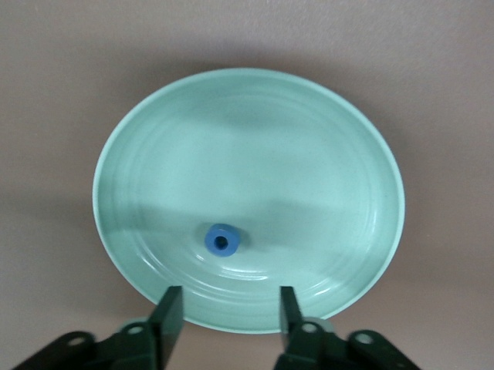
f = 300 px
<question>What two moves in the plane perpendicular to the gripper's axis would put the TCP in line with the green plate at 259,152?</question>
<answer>right 0.017 metres; up 0.083 metres</answer>
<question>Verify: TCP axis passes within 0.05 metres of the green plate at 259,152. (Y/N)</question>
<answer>N</answer>
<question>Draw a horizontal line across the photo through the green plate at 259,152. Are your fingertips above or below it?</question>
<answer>below</answer>
